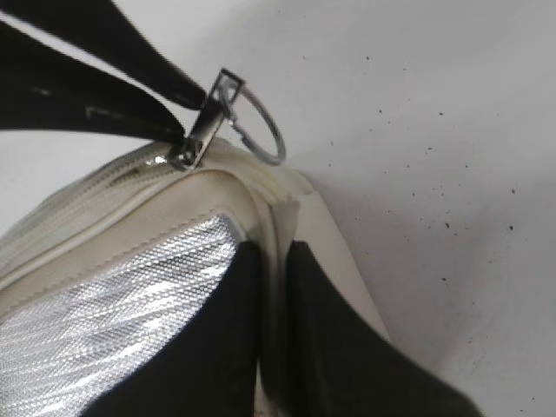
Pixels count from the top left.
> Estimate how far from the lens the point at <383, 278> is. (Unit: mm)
210 mm
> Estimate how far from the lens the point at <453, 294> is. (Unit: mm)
202 mm
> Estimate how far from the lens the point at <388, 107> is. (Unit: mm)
210 mm
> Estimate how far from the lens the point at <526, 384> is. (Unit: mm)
194 mm
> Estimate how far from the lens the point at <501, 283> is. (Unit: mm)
196 mm
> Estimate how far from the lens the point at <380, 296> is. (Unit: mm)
211 mm
